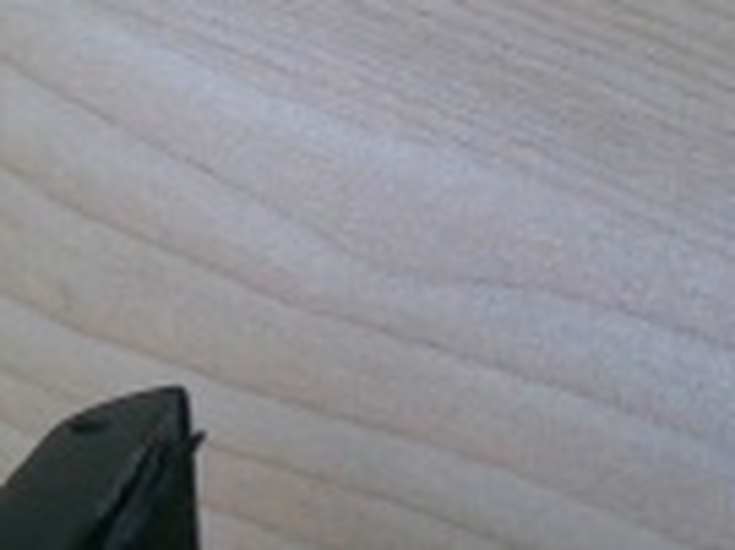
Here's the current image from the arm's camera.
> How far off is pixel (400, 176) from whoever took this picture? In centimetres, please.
~15.0 centimetres
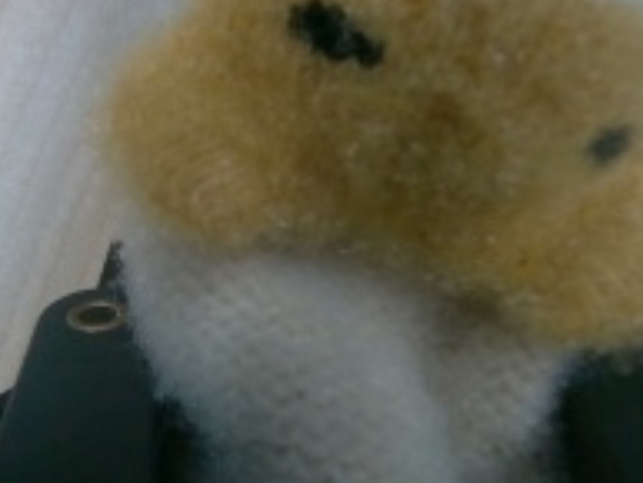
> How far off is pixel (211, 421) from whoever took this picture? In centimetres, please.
~6.9 centimetres
